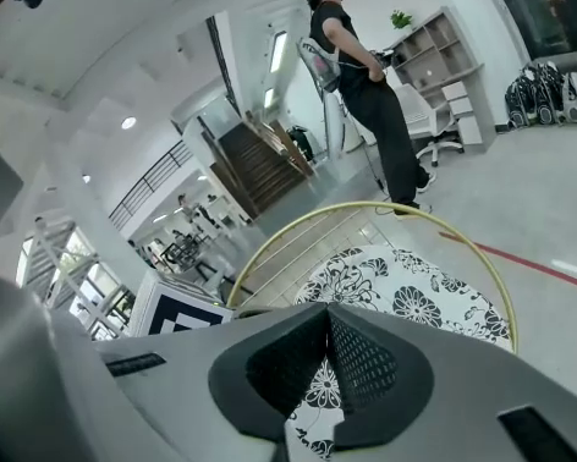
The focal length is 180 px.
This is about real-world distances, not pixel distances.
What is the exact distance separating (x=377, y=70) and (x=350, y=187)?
3.861 feet

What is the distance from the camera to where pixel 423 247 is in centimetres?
89.5

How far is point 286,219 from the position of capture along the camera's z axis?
2.152m

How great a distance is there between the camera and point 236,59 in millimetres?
2189

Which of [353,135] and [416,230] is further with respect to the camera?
[353,135]

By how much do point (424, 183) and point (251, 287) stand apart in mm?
1896

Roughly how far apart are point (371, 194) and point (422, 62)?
60.67 inches

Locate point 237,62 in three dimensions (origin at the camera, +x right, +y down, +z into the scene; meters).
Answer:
(-0.967, -2.637, 2.314)

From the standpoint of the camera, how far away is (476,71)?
2.187 ft

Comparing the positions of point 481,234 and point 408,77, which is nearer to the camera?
point 481,234

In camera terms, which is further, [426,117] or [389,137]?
[426,117]

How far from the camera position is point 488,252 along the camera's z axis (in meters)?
0.557

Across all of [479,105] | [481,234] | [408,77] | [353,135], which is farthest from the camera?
[353,135]

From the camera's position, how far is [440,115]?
1.045m

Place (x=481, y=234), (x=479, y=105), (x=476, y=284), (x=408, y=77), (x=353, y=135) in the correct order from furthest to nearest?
1. (x=353, y=135)
2. (x=408, y=77)
3. (x=479, y=105)
4. (x=481, y=234)
5. (x=476, y=284)

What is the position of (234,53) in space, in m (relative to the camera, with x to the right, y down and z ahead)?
(-0.941, -2.505, 2.004)

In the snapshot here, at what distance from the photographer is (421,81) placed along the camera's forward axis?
1246mm

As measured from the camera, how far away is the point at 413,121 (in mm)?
1213

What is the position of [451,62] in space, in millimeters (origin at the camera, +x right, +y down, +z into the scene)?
(1356, -1477, 807)

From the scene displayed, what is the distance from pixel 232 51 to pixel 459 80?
111.70 inches

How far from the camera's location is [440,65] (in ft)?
2.991

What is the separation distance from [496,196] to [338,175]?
1.707 m

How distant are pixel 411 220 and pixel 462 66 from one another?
1.504 metres
